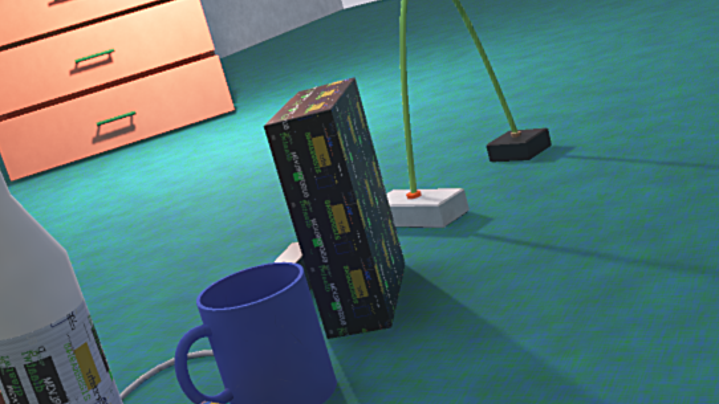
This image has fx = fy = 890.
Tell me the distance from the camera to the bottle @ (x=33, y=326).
The camera is 58.6 centimetres from the bottle @ (x=33, y=326).
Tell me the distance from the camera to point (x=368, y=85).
The camera is 225.8 centimetres from point (x=368, y=85).
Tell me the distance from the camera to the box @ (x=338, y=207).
The camera is 78.4 centimetres from the box @ (x=338, y=207).
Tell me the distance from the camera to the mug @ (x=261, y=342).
The camera is 67.8 centimetres from the mug @ (x=261, y=342).
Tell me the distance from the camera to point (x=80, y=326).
The camera is 61.1 centimetres from point (x=80, y=326).
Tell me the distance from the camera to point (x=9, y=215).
The camera is 58.9 centimetres from point (x=9, y=215).
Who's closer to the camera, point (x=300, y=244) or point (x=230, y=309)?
Point (x=230, y=309) is closest.
